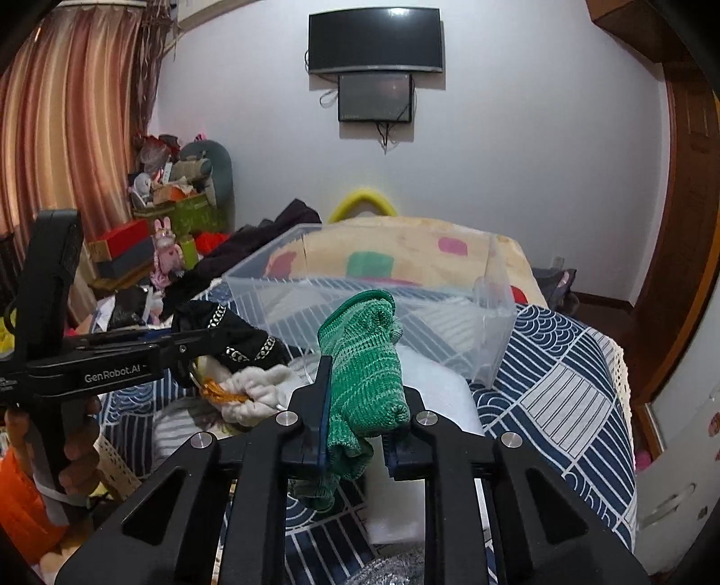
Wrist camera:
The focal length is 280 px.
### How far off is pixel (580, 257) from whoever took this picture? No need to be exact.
~136 cm

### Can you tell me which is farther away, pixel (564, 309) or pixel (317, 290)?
pixel (564, 309)

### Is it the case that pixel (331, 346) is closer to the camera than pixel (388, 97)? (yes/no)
yes

